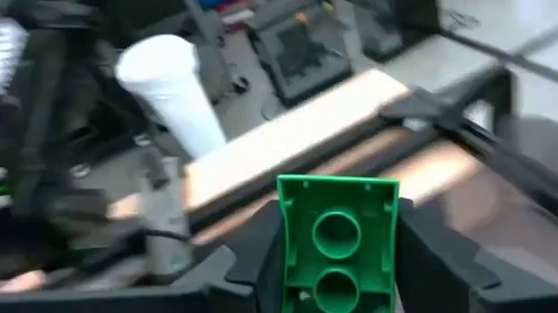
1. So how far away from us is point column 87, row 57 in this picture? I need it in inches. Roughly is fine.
approx. 18 inches
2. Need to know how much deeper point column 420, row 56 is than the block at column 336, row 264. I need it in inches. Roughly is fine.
approx. 78 inches
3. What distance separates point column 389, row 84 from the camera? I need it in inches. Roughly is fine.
approx. 19 inches
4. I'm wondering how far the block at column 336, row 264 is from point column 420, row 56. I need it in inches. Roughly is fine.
approx. 87 inches
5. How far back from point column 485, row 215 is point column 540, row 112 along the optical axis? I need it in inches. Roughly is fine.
approx. 44 inches
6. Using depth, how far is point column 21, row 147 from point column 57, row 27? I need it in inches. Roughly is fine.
approx. 7 inches
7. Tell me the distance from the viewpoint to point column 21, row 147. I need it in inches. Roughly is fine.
approx. 12 inches
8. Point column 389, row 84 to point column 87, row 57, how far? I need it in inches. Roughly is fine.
approx. 15 inches
